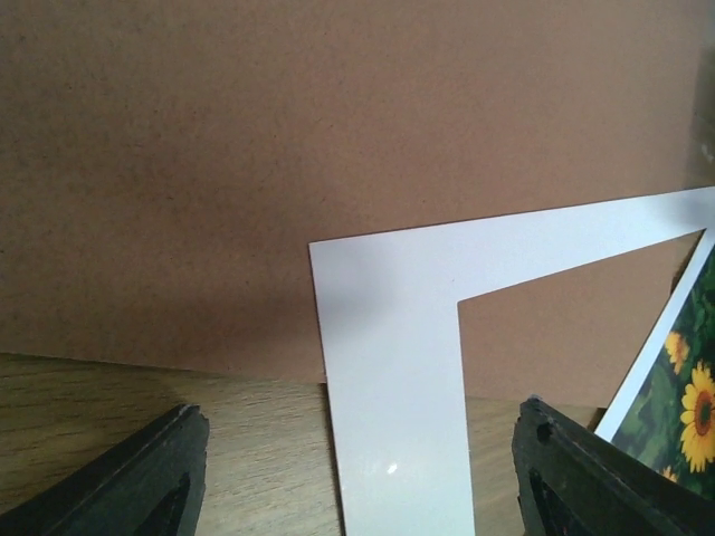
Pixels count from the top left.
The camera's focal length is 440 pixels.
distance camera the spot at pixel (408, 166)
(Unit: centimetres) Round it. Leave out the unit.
13

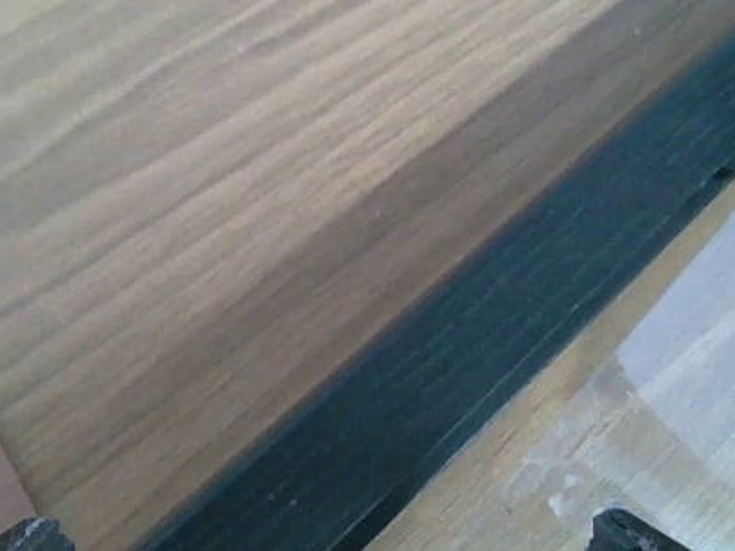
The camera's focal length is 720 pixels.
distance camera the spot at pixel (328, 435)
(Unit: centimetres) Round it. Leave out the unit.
13

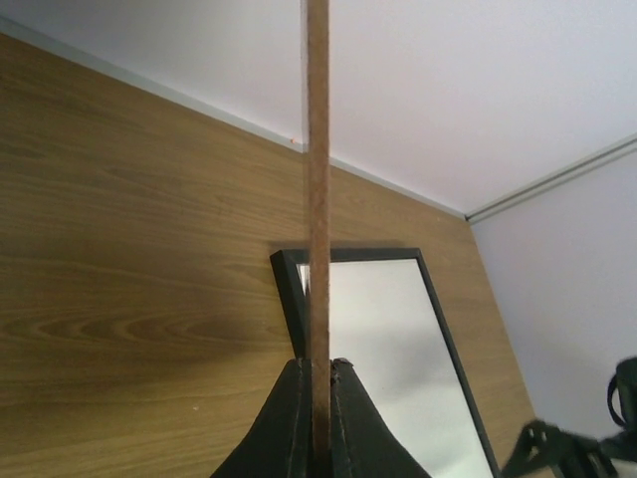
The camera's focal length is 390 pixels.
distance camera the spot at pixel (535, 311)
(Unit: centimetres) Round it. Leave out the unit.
94

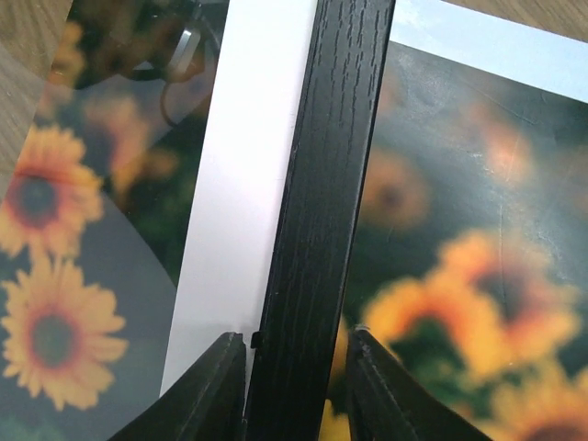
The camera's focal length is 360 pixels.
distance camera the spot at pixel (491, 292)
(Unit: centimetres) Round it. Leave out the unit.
11

